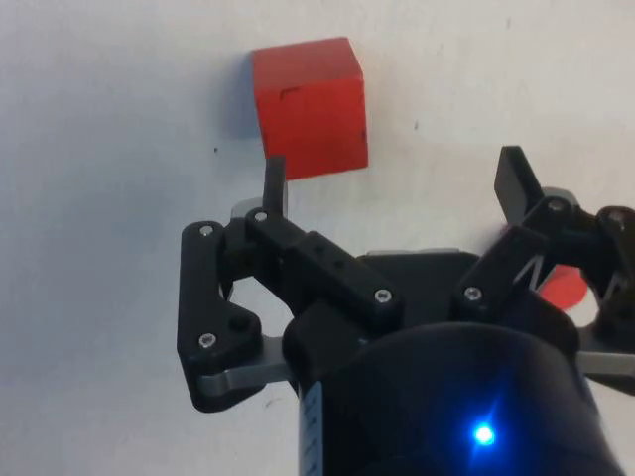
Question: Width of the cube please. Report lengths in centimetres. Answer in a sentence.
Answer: The cube is roughly 4.8 cm across.

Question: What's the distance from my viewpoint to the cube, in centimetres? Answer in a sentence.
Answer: The distance from the camera to the cube comes out to 26.8 cm.

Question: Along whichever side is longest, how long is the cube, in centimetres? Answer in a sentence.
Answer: The longest side of the cube is approximately 6.9 cm.

